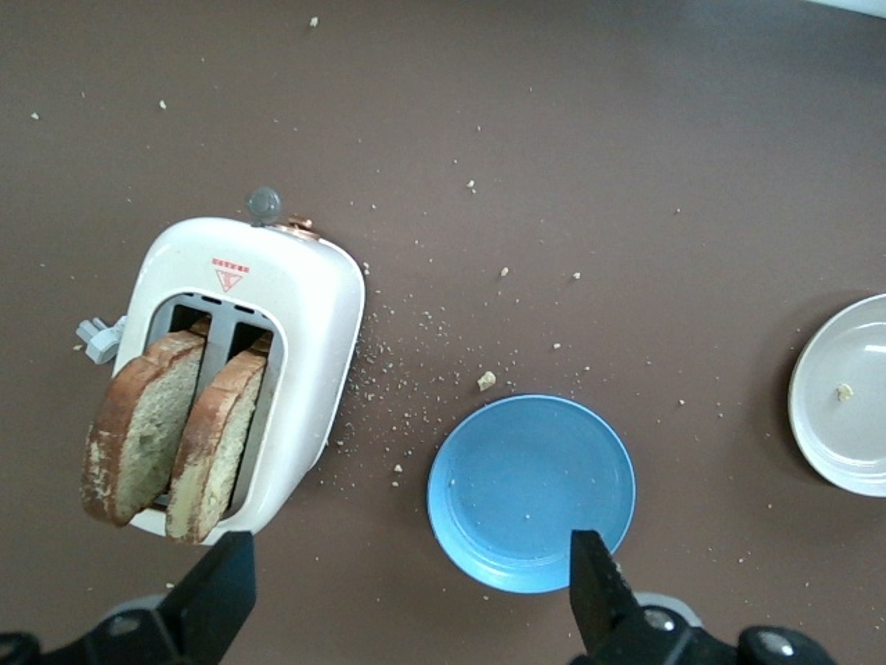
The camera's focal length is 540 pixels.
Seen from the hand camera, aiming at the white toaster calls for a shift up.
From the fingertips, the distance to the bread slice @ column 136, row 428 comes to 20.5 cm.
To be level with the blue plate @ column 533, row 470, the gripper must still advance 35.1 cm.
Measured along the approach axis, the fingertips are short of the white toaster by 18.4 cm.
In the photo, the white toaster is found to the left of the gripper.
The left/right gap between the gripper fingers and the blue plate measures 9.3 cm to the right.
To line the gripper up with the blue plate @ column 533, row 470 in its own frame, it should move 9.3 cm to the right and 9.7 cm down.
